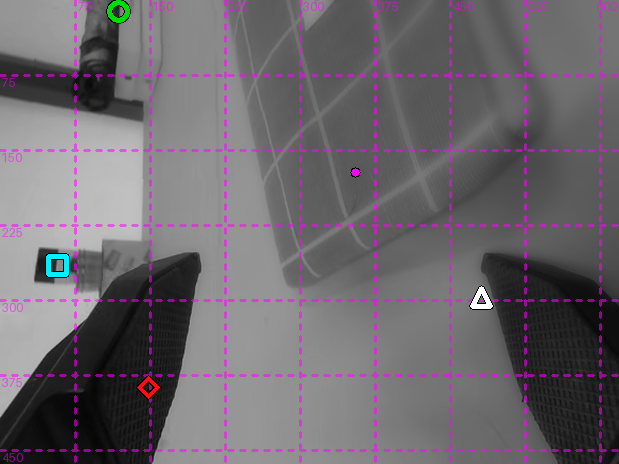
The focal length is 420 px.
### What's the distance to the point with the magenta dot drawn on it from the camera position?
From where the picture was taken, the point with the magenta dot drawn on it is about 129 millimeters away.

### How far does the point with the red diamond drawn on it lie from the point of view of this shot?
In camera coordinates, the point with the red diamond drawn on it has a depth of 70 millimeters.

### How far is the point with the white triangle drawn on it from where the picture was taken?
The range from the camera to the point with the white triangle drawn on it is 102 millimeters.

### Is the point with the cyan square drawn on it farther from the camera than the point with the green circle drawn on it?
no

